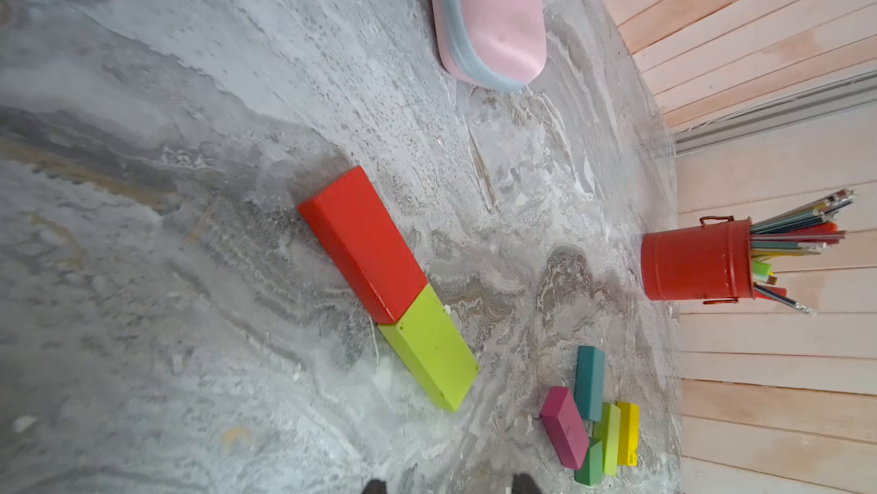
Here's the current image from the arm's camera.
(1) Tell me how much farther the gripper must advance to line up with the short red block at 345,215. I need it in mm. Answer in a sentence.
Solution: Moving straight along its axis, the tool tip reaches the level of the short red block at 345,215 after 81 millimetres.
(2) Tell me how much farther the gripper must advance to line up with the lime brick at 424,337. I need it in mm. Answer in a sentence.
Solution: Moving straight along its axis, the tool tip reaches the level of the lime brick at 424,337 after 84 millimetres.
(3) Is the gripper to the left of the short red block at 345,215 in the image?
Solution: No.
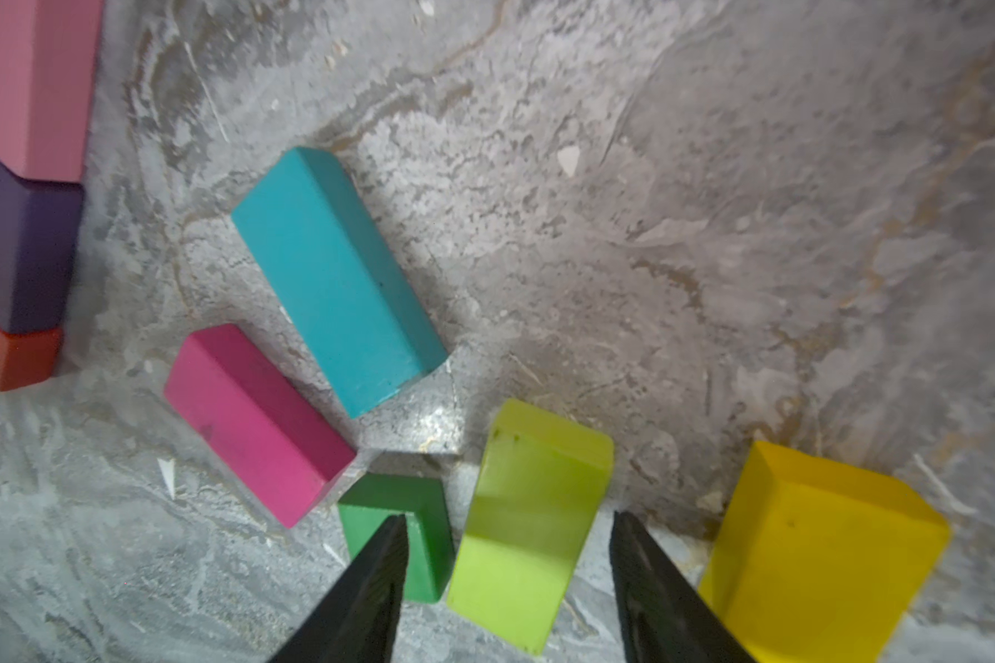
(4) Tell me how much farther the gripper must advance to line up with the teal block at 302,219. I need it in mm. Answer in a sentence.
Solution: Moving straight along its axis, the tool tip reaches the level of the teal block at 302,219 after 30 millimetres.
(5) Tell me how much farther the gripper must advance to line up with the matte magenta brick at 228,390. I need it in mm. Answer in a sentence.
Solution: Moving straight along its axis, the tool tip reaches the level of the matte magenta brick at 228,390 after 31 millimetres.
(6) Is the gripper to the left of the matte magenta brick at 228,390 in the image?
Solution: No.
